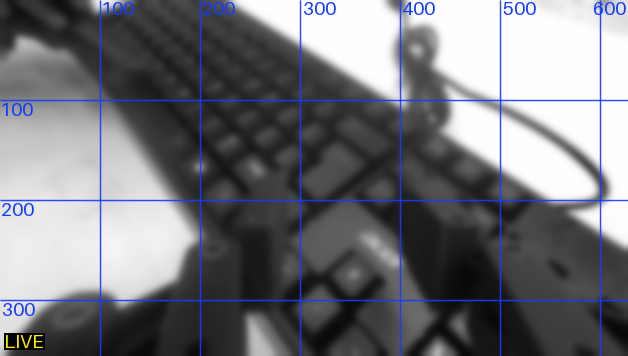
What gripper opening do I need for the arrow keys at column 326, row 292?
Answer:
Probably around 17 mm.
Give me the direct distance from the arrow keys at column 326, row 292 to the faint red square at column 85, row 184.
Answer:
Roughly 155 mm.
